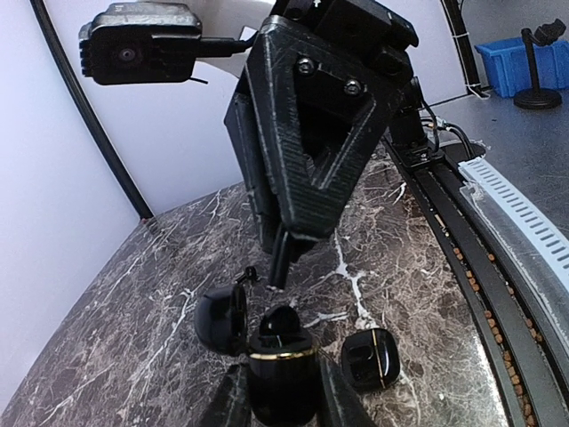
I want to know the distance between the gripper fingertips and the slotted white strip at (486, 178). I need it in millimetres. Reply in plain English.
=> The Euclidean distance from the gripper fingertips to the slotted white strip at (486, 178) is 382 millimetres.
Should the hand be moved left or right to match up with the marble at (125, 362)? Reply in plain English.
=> The side of the gripper that the marble at (125, 362) is on is the left.
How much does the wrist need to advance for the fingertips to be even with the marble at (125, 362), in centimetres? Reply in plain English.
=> Along the gripper's pointing direction, the marble at (125, 362) lies ahead of the fingertips by 16.5 centimetres.
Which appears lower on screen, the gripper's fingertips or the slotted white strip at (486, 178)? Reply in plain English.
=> The gripper's fingertips are lower in the camera image.
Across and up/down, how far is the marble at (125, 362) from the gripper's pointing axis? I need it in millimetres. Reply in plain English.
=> To line the gripper up with the marble at (125, 362) in its own frame, it should move 203 millimetres to the left and 227 millimetres down.
